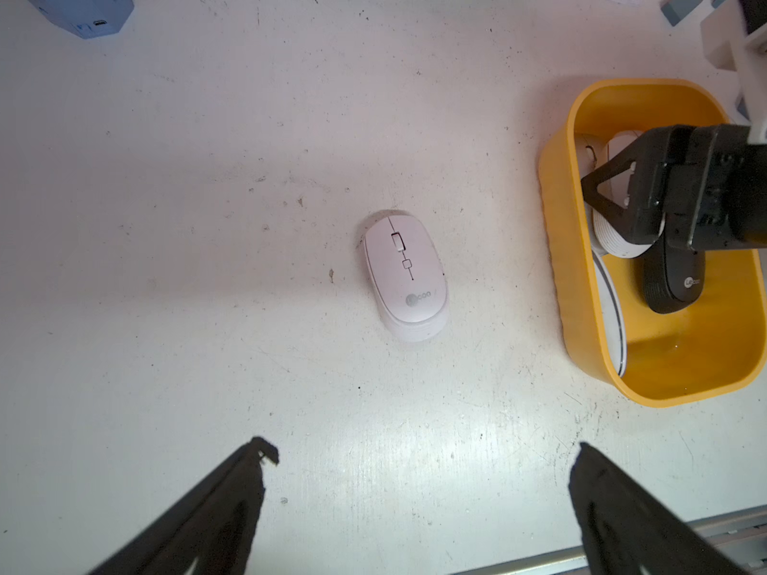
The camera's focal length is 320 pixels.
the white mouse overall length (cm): 9.8
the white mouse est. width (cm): 5.6
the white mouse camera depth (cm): 25.4
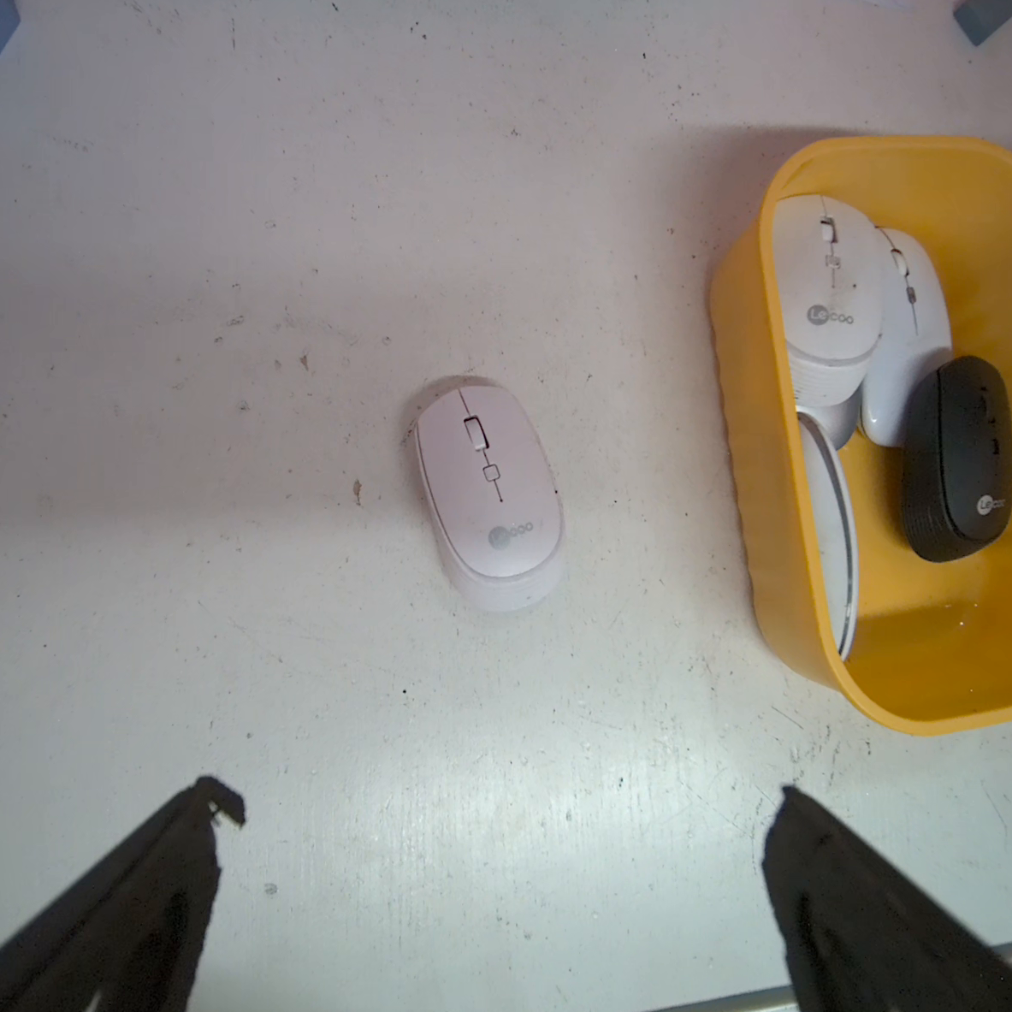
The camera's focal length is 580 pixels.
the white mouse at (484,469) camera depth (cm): 25.5
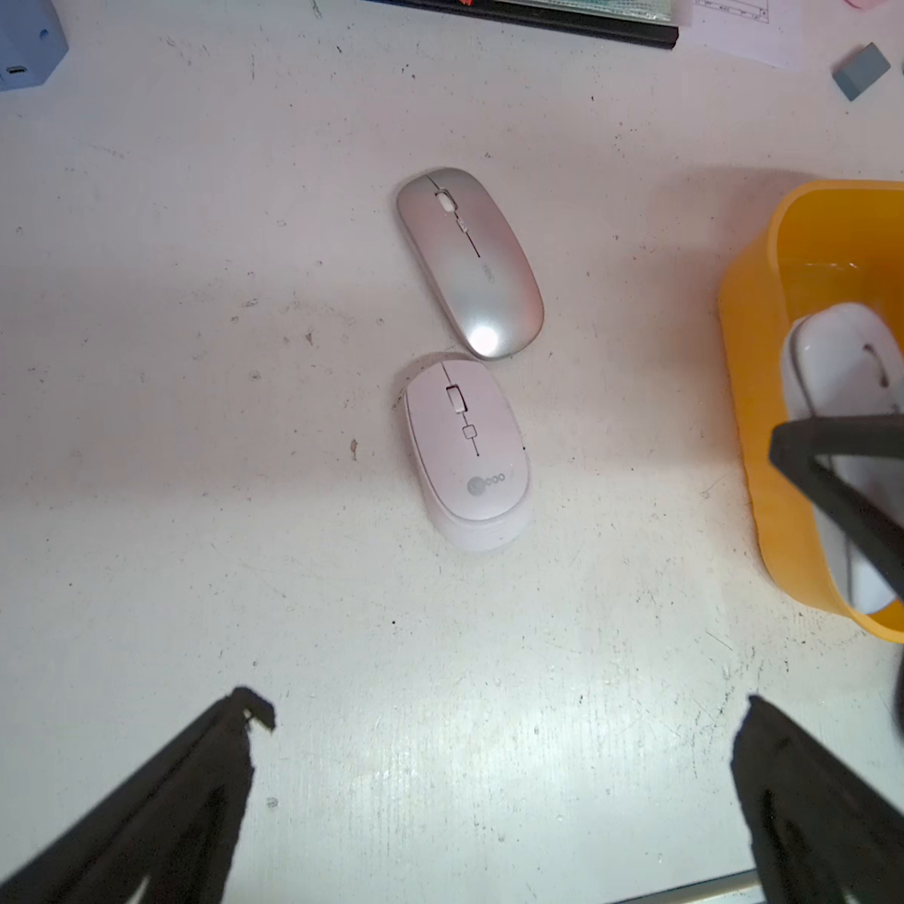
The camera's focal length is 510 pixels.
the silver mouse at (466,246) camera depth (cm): 29.5
